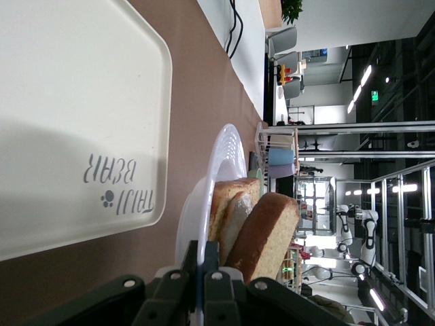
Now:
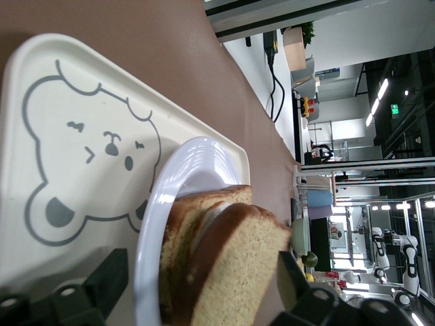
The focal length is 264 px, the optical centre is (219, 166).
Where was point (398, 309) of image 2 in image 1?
on the gripper
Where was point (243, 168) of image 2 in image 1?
[165, 63]
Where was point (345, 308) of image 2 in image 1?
on the gripper
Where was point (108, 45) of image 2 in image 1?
out of view
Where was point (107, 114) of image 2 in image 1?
out of view
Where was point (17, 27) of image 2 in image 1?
out of view
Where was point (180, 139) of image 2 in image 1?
out of view
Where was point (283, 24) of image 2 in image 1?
out of view
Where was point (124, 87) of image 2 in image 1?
out of view
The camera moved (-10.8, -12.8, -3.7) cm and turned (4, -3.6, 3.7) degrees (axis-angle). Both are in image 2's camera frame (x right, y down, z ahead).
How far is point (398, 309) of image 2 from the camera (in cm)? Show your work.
In image 1: it moves with the camera, so can't triangulate
Estimated depth ≈ 9.9 cm
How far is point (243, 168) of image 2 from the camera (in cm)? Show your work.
In image 1: (165, 63)
Lens distortion: small
With the camera's turn undone = (165, 63) rotated by (-4, 3.6, -3.7) degrees = (177, 88)
Parallax in y = 88 − 168 = -80 px
Pixels from centre = 88 − 166 = -78 px
Depth = (focal length × move down − pixels from centre × move ahead) / parallax = (264 × (-12.8) − (-78) × (-3.7)) / (-80) = (-3379.2 − 288.6) / (-80) = -3667.8 / (-80) = 45.8 cm
